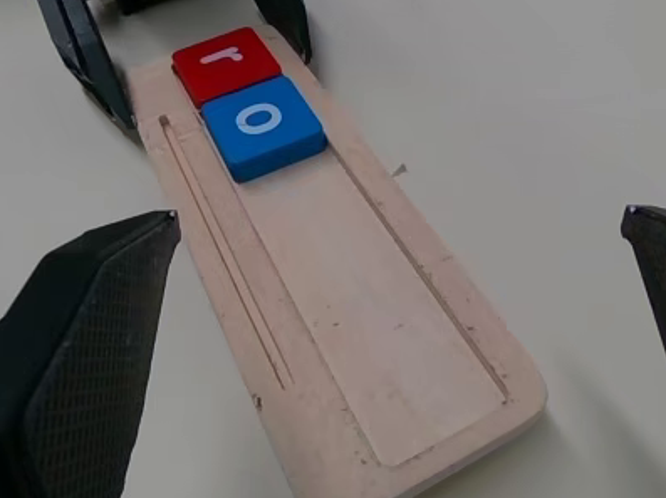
Prompt: With the gripper opened to 0.06 m, will the blue tile seen at (265, 128) fit between the fingers?
Response: yes

Prompt: what depth is the blue tile seen at (265, 128) at
Use a full sentence.
Response: Along the camera's viewing axis, the blue tile seen at (265, 128) is 0.208 m out.

Prompt: Compare the depth of the red tile seen at (232, 61) and the wooden tray. Which is farther? Use a full sentence.
Response: From the camera's viewpoint, the farther of the red tile seen at (232, 61) and the wooden tray is the red tile.

